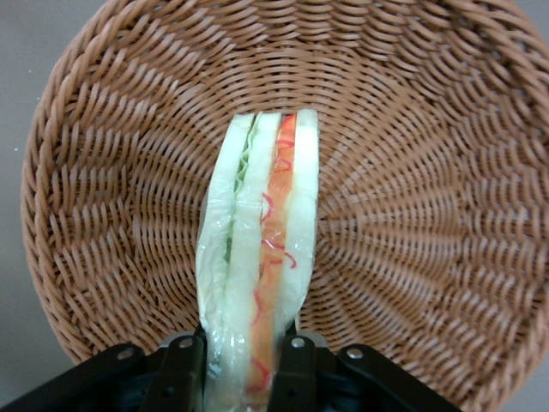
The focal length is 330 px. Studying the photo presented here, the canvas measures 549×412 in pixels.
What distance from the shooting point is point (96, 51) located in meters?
0.161

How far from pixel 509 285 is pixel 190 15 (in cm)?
22.8

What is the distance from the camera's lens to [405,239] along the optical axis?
0.214 metres

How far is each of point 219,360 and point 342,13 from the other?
180mm

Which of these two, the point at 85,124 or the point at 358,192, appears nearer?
the point at 85,124

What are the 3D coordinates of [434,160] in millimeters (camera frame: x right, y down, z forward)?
(97, -31, 204)

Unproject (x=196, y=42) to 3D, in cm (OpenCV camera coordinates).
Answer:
(-4.5, -9.4, 18.5)

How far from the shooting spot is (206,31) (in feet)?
0.596

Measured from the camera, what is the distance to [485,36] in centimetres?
15.6

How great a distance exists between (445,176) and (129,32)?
0.194m

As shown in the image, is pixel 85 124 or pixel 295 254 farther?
pixel 85 124

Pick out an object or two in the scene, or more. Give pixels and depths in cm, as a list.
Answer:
- sandwich (257, 275): 13.7 cm
- round reddish-brown wicker basket (111, 189): 21.1 cm

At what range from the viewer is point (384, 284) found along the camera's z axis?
21.9 cm

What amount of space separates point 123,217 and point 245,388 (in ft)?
0.481

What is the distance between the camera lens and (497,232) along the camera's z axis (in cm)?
19.3

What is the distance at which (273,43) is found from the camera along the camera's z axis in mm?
199

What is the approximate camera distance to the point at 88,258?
202 millimetres
